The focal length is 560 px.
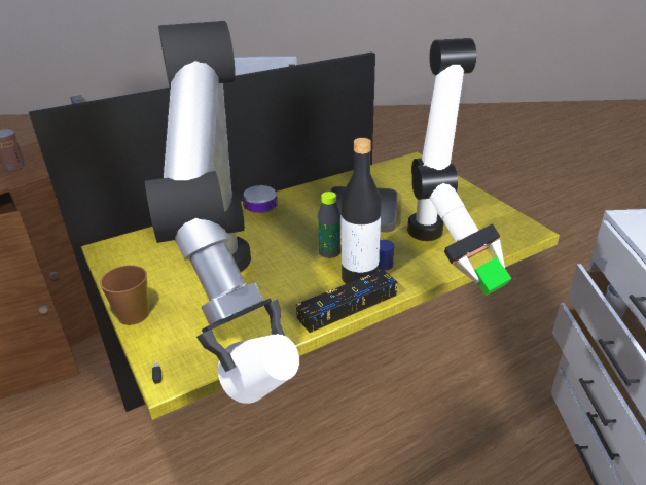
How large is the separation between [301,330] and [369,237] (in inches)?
8.47

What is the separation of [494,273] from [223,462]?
3.816 feet

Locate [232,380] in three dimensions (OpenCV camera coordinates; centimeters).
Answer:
(-12.5, 19.2, 79.0)

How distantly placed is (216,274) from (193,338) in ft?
0.917

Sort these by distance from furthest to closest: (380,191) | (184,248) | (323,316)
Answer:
(380,191)
(323,316)
(184,248)

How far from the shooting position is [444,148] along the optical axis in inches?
39.72

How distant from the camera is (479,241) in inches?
38.39

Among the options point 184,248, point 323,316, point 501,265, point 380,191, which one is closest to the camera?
point 184,248

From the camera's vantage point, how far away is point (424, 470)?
168.9cm

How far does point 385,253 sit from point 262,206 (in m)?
0.366

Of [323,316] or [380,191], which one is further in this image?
[380,191]

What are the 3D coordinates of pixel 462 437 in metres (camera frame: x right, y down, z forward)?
(0.445, 0.621, 1.782)

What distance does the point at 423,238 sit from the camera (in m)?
1.262

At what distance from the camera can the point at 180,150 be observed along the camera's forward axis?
810mm

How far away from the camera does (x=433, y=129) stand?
3.329 ft

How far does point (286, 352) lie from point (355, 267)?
0.355 metres

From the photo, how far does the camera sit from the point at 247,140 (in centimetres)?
164.5

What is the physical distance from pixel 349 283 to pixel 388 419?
925mm

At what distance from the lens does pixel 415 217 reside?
128.8cm

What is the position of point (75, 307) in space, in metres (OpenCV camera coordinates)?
(-0.910, 0.239, 2.119)

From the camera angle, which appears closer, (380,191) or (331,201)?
(331,201)

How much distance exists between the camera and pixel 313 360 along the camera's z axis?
207.7cm
